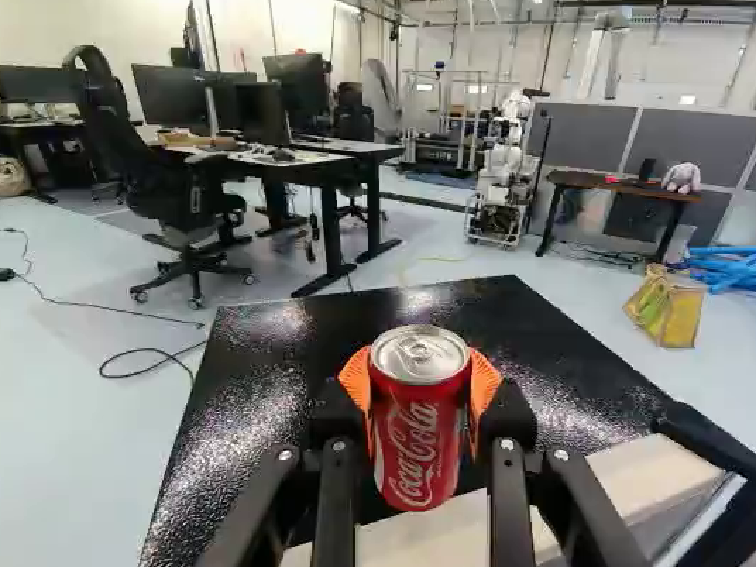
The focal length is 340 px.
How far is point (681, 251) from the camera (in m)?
2.738
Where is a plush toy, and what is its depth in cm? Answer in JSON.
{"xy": [681, 179], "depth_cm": 237.8}
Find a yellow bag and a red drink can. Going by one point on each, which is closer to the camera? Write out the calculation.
Yellow bag: at (666, 306), depth ≈ 186.3 cm
Red drink can: at (418, 360), depth ≈ 17.5 cm
Comparison: 17.5 < 186.3
Closer: red drink can
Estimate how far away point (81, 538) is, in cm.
87.9
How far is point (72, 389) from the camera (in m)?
1.321
